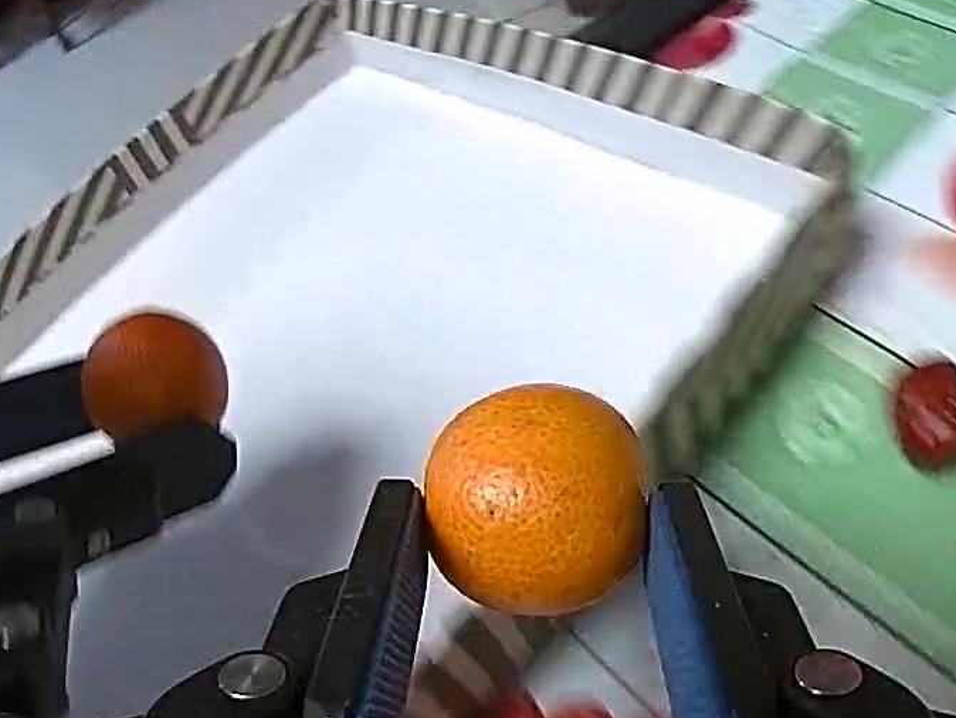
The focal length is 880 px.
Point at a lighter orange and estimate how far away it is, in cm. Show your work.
Position in the image: (536, 498)
Edge pixels: (534, 385), (534, 616)
Apparent span = 616 − 385 = 231 px
Real span ≈ 3.2 cm
Distance = focal length × real span / apparent span = 880 × 3.2 / 231 = 12.2 cm
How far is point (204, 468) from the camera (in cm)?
16.2
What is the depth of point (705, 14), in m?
0.330
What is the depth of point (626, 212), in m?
0.257
